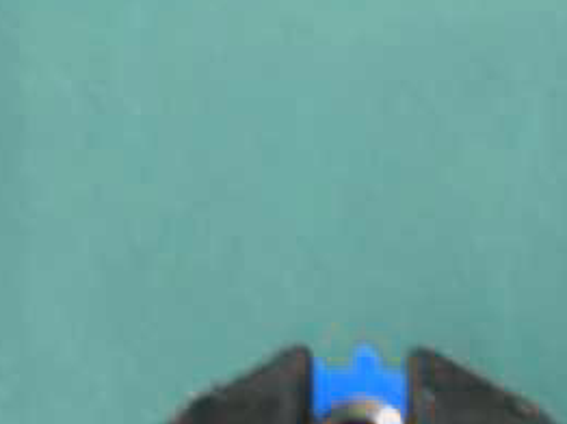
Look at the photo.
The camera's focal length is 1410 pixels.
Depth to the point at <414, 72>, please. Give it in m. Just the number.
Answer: 0.292
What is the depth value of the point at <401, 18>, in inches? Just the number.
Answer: 11.8
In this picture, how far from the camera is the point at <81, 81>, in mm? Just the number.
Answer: 295
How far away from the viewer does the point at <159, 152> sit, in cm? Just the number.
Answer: 28.4
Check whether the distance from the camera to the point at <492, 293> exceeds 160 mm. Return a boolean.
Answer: True
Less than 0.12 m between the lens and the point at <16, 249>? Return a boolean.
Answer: False
